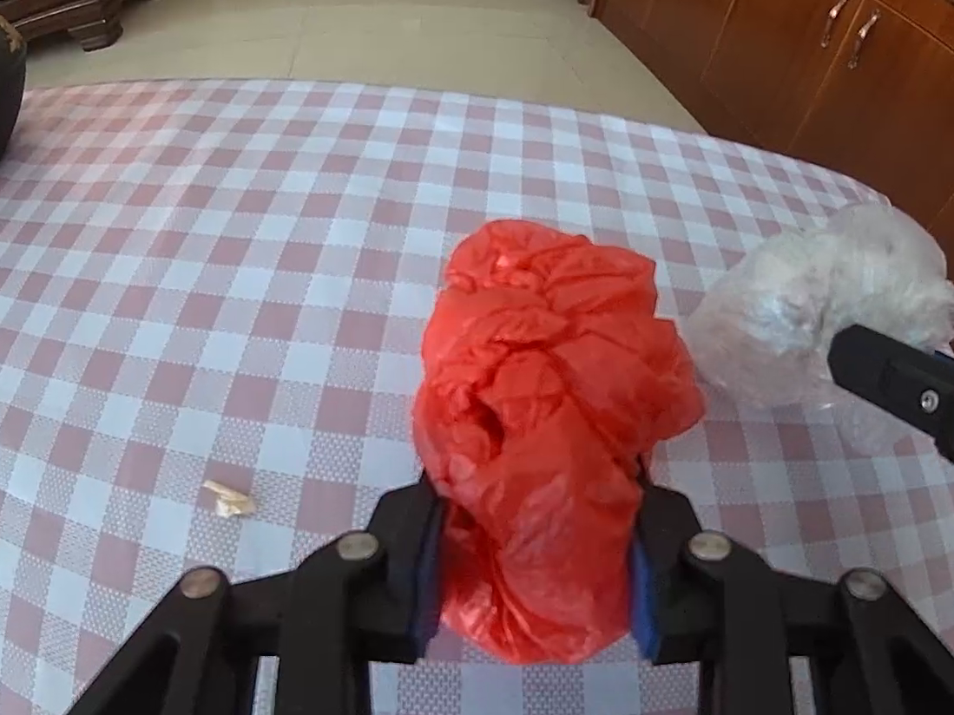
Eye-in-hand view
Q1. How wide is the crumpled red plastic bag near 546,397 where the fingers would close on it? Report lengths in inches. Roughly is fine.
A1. Something like 2 in.

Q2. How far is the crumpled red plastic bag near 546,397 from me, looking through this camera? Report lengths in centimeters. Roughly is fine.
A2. 9 cm or so.

